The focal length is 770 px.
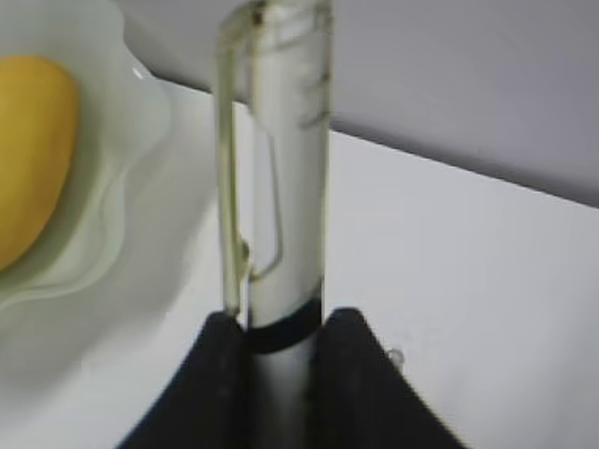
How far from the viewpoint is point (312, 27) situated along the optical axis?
0.094m

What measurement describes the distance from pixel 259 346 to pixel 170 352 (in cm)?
21.8

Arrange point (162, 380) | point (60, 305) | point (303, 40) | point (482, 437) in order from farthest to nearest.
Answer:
point (60, 305) > point (162, 380) > point (482, 437) > point (303, 40)

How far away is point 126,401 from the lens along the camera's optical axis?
12.09 inches

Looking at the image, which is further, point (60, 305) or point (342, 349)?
point (60, 305)

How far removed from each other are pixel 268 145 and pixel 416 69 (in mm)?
236

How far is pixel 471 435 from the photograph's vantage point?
10.96 inches

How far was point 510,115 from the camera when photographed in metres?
0.321

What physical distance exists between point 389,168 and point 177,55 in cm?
12.6

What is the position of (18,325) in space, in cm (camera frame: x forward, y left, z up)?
(34.1, 12.4, -4.5)

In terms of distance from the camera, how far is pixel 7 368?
0.329 meters

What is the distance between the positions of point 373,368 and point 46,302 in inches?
10.91

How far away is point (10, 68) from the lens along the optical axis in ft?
1.206

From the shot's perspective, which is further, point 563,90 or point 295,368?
point 563,90

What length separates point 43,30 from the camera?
38.7 cm

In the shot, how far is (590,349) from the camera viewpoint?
28.7cm

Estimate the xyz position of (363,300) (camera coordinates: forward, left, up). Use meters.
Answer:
(0.322, -0.027, -0.032)

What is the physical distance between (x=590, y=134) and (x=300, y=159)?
0.242 meters

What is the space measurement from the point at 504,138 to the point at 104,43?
193mm

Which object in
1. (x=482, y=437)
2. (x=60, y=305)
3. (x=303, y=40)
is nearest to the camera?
(x=303, y=40)

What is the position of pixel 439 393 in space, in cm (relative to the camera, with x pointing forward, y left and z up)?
(29.2, -5.3, -6.3)

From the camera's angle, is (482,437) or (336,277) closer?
(482,437)

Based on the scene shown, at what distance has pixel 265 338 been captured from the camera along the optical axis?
107mm
